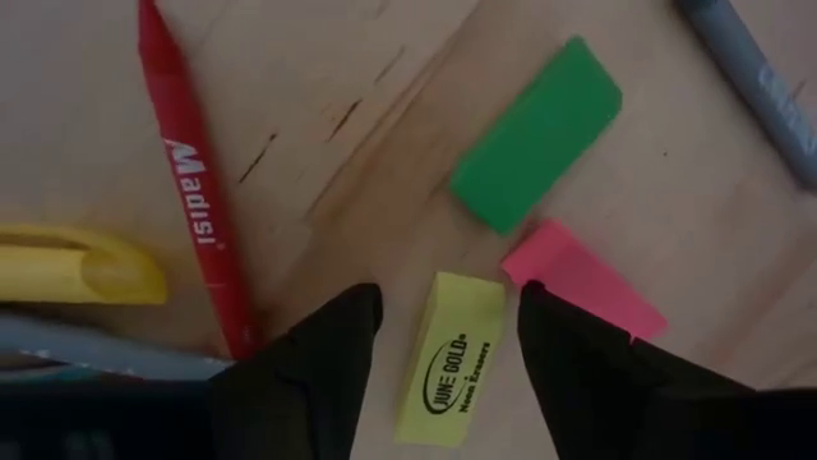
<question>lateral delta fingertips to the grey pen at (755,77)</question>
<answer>From here, 66 millimetres right.</answer>
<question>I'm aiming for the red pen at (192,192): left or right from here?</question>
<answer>For the red pen at (192,192), it's left.</answer>
